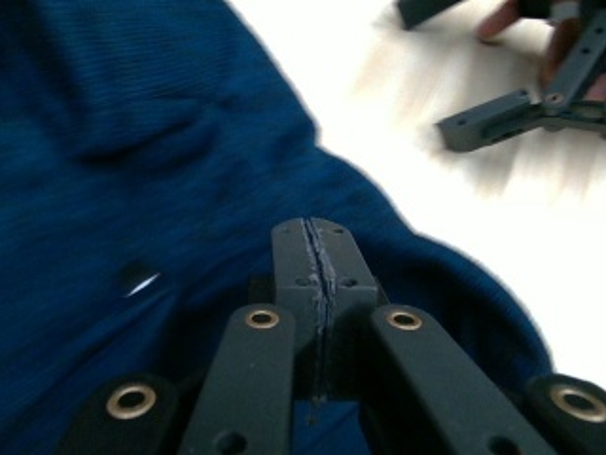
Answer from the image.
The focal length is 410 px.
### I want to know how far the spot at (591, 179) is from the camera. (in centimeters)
Somewhere near 23.8 cm.

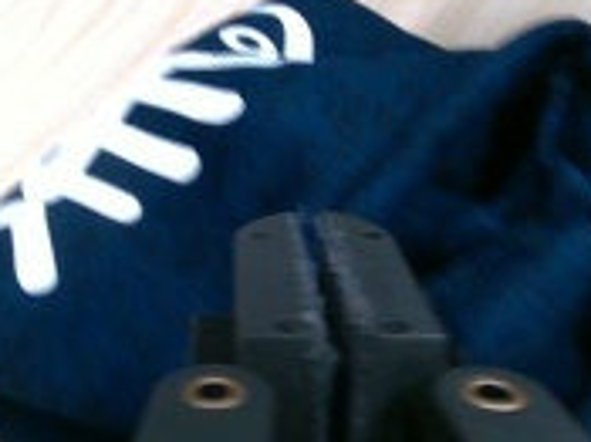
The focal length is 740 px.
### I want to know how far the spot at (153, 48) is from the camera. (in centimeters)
Somewhere near 32.0 cm.

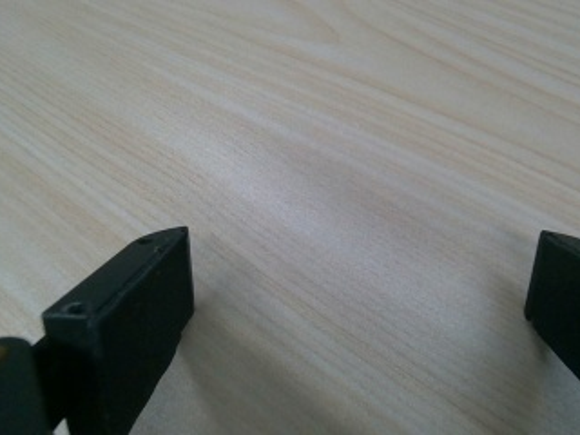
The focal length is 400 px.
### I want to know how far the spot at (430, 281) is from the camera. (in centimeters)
Somewhere near 10.3 cm.

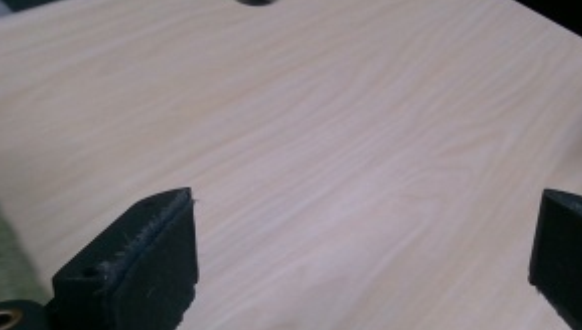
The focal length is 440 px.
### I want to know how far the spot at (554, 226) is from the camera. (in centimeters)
Somewhere near 8.6 cm.

